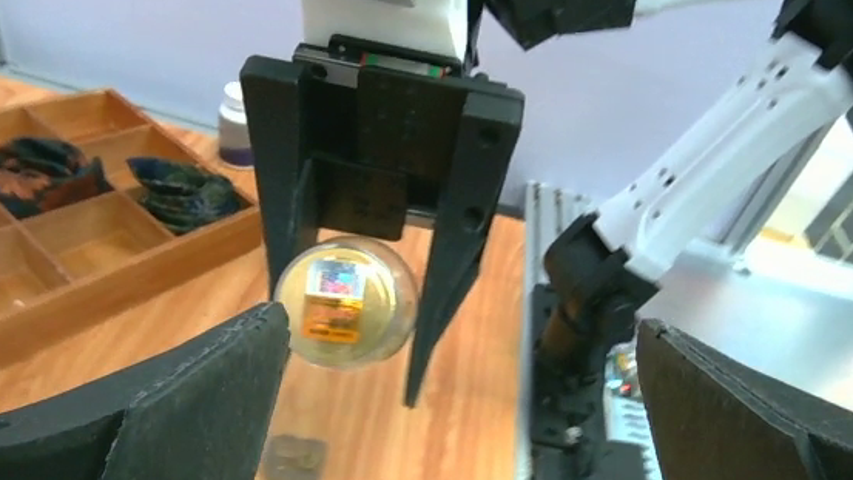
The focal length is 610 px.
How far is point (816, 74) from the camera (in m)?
0.393
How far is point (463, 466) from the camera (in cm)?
46.7
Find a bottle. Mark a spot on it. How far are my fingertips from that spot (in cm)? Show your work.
Where the fingertips would meet: at (458, 323), depth ≈ 14.9 cm
Bottle: at (233, 138), depth ≈ 65.8 cm
Ahead = object depth − fingertip depth = 65.8 − 14.9 = 50.9 cm
Right of the fingertips ≈ -24.9 cm
Down from the fingertips ≈ -13.9 cm
Straight-line distance = √(ahead² + right² + down²) = √(50.9² + (-24.9)² + (-13.9)²) = 58.3 cm
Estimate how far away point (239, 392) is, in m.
0.116
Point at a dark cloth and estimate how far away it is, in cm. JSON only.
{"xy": [36, 176], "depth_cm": 49.6}
